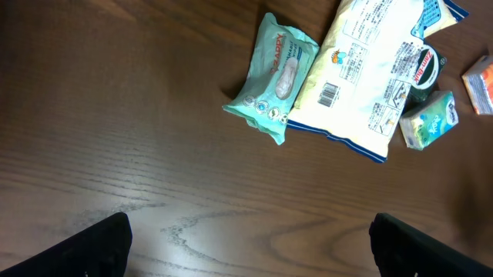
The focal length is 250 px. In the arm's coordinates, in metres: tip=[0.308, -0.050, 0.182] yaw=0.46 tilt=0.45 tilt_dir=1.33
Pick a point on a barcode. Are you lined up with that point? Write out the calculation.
Barcode: pixel (329, 91)
Where the gripper would land: (196, 150)
Error right in the image ≈ 0.138 m
Error up in the image ≈ 0.064 m
Image right, in the arm's axes = (cos(yaw), sin(yaw)) = (cos(0.46), sin(0.46)) = (0.896, 0.444)
Image up, in the arm's axes = (-sin(yaw), cos(yaw)) = (-0.444, 0.896)
Move = error right * image right + error up * image up = 0.138 * (0.896, 0.444) + 0.064 * (-0.444, 0.896) = (0.095, 0.119) m
Target = tip + move = (0.308, -0.050) + (0.095, 0.119) = (0.403, 0.069) m
Distance to move = sqrt(0.095^2 + 0.119^2) = 0.152 m
Lined up (within 0.02 m)? 0.152 >= 0.02, so no
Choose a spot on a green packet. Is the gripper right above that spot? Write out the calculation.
Green packet: pixel (286, 49)
Where the gripper would land: (196, 150)
Error right in the image ≈ 0.086 m
Error up in the image ≈ 0.105 m
Image right, in the arm's axes = (cos(yaw), sin(yaw)) = (cos(0.46), sin(0.46)) = (0.896, 0.444)
Image up, in the arm's axes = (-sin(yaw), cos(yaw)) = (-0.444, 0.896)
Move = error right * image right + error up * image up = 0.086 * (0.896, 0.444) + 0.105 * (-0.444, 0.896) = (0.030, 0.132) m
Target = tip + move = (0.308, -0.050) + (0.030, 0.132) = (0.338, 0.082) m
Distance to move = sqrt(0.030^2 + 0.132^2) = 0.135 m
Lined up (within 0.02 m)? 0.135 >= 0.02, so no
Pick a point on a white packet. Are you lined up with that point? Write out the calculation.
White packet: pixel (350, 102)
Where the gripper would land: (196, 150)
Error right in the image ≈ 0.159 m
Error up in the image ≈ 0.053 m
Image right, in the arm's axes = (cos(yaw), sin(yaw)) = (cos(0.46), sin(0.46)) = (0.896, 0.444)
Image up, in the arm's axes = (-sin(yaw), cos(yaw)) = (-0.444, 0.896)
Move = error right * image right + error up * image up = 0.159 * (0.896, 0.444) + 0.053 * (-0.444, 0.896) = (0.119, 0.118) m
Target = tip + move = (0.308, -0.050) + (0.119, 0.118) = (0.427, 0.068) m
Distance to move = sqrt(0.119^2 + 0.118^2) = 0.168 m
Lined up (within 0.02 m)? 0.168 >= 0.02, so no
